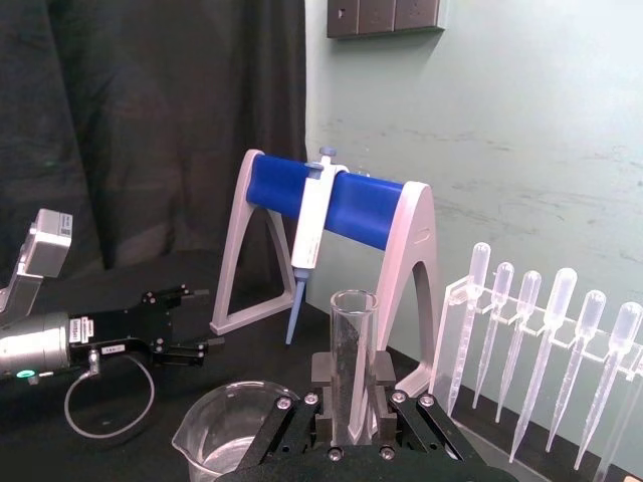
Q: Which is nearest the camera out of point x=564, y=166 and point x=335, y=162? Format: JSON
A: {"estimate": "point x=564, y=166"}
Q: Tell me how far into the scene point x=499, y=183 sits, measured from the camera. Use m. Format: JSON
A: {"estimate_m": 0.711}
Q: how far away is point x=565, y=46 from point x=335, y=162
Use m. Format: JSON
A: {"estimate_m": 0.519}
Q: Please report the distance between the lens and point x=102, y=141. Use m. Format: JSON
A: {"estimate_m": 0.747}
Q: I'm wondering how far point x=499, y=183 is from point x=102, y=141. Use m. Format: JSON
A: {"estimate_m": 0.743}
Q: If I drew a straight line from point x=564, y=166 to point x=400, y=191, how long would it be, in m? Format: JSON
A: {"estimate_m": 0.401}
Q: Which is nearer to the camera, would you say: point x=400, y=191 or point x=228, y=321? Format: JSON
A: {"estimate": "point x=400, y=191"}
